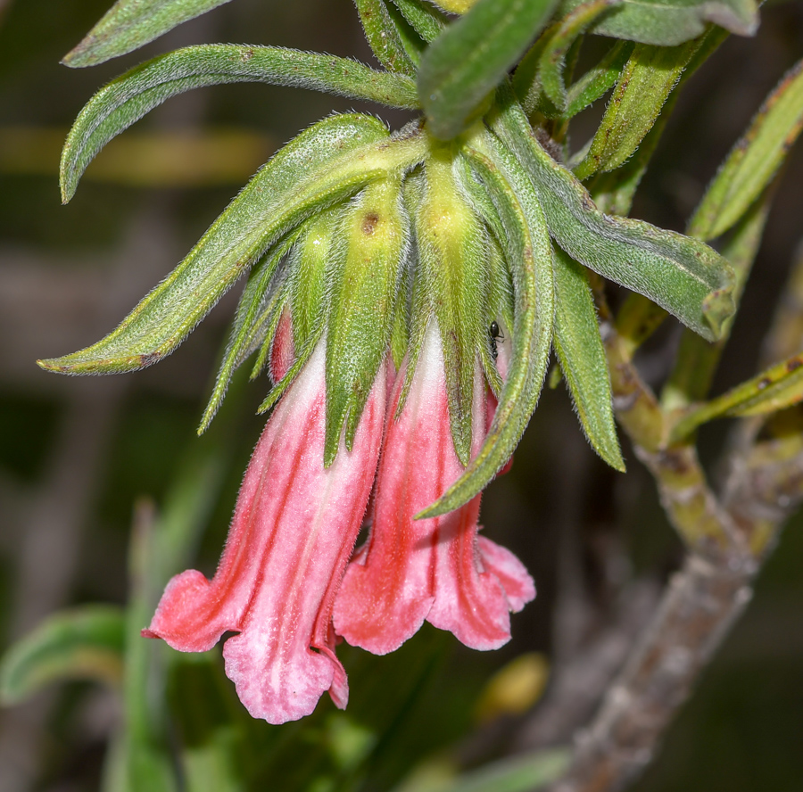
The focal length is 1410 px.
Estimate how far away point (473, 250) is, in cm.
8.9
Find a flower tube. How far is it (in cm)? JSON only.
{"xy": [282, 558], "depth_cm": 9.4}
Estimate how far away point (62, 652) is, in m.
0.138
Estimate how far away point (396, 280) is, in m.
0.090
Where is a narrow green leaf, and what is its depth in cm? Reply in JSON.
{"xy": [525, 316], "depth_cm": 8.3}
